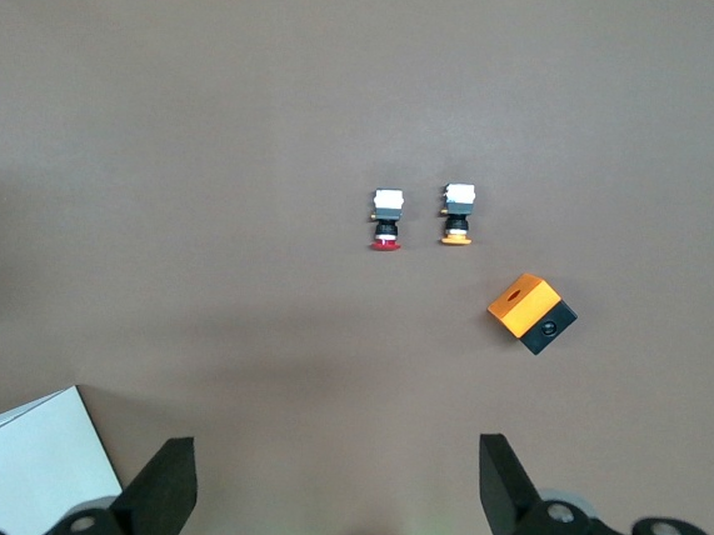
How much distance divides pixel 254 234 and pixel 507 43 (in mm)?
416

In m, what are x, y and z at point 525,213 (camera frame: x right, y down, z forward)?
(0.227, -0.073, 0.643)

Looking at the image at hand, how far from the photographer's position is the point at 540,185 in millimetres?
638

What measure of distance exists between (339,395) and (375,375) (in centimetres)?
5.9

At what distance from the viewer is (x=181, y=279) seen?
671 millimetres

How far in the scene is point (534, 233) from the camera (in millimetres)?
646

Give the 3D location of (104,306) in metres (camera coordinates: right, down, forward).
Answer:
(-0.351, 0.055, 0.678)

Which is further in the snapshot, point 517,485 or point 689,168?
point 689,168

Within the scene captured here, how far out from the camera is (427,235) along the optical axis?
0.651m

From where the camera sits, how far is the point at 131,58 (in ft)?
2.094

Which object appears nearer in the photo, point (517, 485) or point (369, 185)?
point (517, 485)

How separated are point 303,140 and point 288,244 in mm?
139

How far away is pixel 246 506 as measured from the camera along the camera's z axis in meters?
0.707

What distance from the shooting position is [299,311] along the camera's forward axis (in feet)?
2.198

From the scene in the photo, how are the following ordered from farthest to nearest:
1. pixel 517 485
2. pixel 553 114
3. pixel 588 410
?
1. pixel 588 410
2. pixel 553 114
3. pixel 517 485

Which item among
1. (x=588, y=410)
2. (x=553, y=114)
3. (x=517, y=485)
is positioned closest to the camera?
(x=517, y=485)

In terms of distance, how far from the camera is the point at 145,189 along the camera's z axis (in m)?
0.658

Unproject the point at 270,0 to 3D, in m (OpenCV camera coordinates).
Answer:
(-0.111, -0.344, 0.623)

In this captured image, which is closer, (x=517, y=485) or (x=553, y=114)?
(x=517, y=485)

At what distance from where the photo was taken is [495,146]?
0.634 m

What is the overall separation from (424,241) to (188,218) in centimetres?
32.2

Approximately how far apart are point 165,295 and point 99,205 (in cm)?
15.0

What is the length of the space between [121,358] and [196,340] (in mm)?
111
